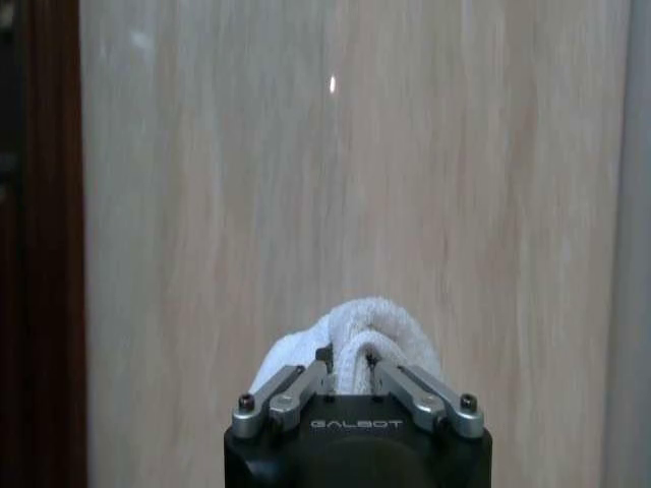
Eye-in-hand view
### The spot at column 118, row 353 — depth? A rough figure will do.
31 centimetres

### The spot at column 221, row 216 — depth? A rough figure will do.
29 centimetres

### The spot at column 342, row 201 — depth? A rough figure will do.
28 centimetres

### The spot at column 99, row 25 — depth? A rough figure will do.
30 centimetres

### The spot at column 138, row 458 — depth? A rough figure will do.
31 centimetres

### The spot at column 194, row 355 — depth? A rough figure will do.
30 centimetres

